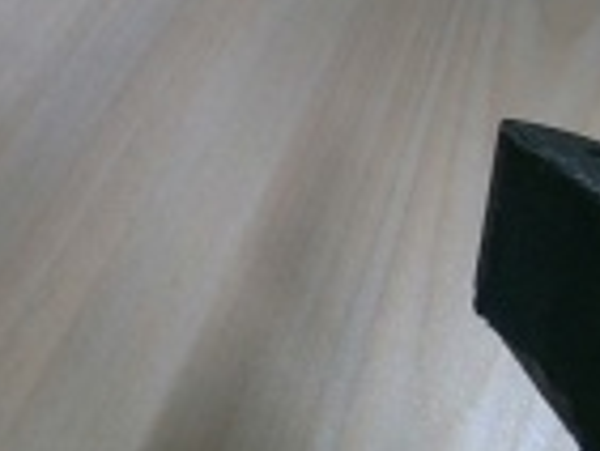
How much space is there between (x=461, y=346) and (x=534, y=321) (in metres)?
0.056

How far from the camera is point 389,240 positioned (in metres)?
0.159

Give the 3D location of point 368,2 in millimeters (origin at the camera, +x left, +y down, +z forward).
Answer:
(-13, -43, 180)

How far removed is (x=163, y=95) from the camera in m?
0.161

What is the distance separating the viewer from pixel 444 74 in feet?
0.578

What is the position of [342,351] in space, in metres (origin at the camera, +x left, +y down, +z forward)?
(-0.006, 0.019, 0.148)

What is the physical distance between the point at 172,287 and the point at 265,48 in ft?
0.166

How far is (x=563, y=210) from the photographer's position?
3.64 inches

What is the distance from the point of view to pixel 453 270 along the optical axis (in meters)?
0.159

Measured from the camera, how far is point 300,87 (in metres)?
0.168

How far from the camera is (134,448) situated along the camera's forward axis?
0.135 meters

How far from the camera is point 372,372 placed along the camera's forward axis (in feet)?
0.486

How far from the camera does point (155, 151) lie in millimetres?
156

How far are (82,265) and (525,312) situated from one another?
0.235 feet

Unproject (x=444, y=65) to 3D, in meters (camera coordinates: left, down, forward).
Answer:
(-0.026, -0.030, 0.177)

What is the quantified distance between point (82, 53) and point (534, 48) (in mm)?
85

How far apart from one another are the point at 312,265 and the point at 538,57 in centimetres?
6.4

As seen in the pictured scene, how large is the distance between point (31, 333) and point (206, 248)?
31 mm
